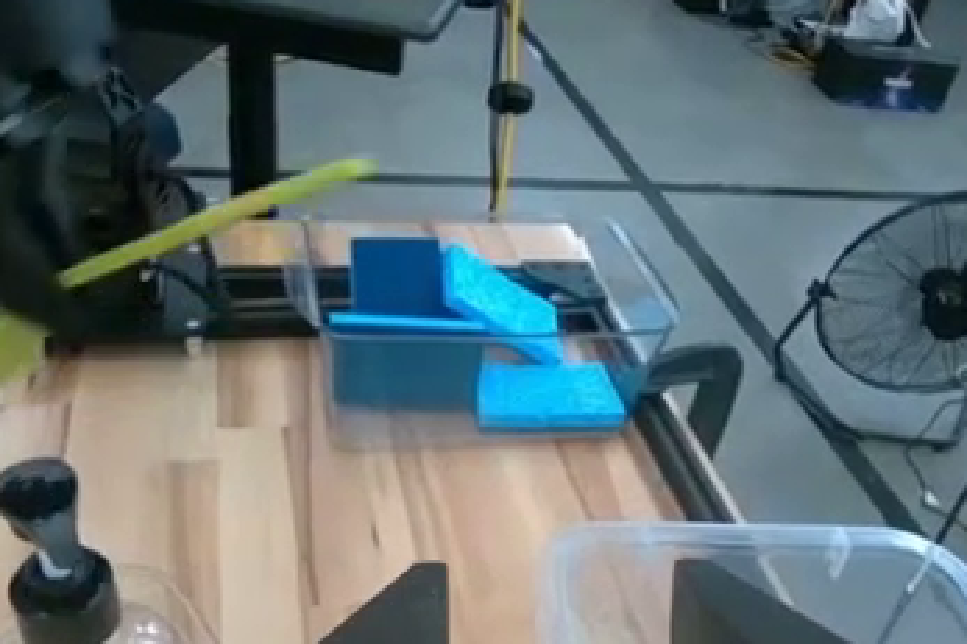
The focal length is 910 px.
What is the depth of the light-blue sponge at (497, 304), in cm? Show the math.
Physical size: about 10.0 cm
Edge pixels: (443, 270), (561, 344)
Size in the image = sqrt((561 - 443)^2 + (344 - 270)^2) = 139 px
Depth = focal length * physical size / size in the image = 910 * 10.0 / 139 = 65.5 cm
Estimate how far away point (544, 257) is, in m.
0.819
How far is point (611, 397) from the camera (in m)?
0.654
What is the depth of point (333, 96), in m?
3.265
